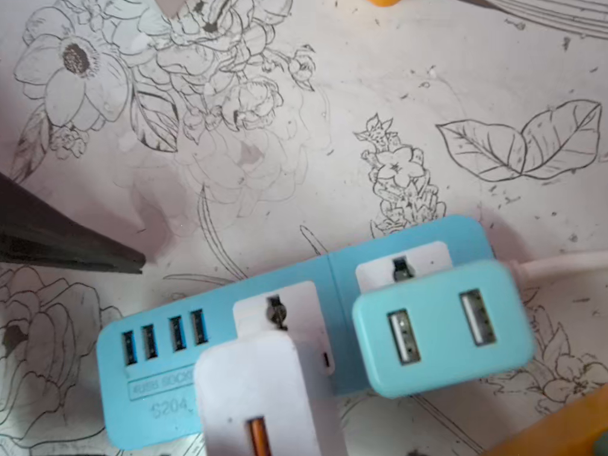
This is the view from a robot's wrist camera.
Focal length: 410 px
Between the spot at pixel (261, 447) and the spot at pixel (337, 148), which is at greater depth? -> The spot at pixel (337, 148).
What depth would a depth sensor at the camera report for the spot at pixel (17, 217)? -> 142mm.
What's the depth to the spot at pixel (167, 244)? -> 204mm.
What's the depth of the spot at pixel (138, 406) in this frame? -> 144mm.
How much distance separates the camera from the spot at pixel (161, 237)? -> 205mm.
